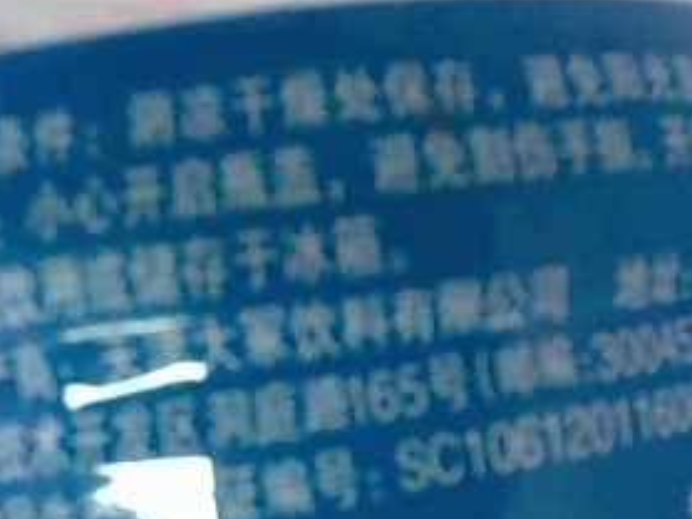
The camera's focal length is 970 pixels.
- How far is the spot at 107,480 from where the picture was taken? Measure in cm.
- approximately 5.2 cm
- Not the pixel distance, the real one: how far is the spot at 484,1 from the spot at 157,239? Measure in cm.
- approximately 2.4 cm
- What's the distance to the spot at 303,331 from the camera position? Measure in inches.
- approximately 2.0 in
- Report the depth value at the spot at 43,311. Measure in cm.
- approximately 5.3 cm
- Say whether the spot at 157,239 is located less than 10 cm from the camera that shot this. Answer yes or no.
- yes
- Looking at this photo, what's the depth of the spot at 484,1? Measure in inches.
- approximately 2.3 in
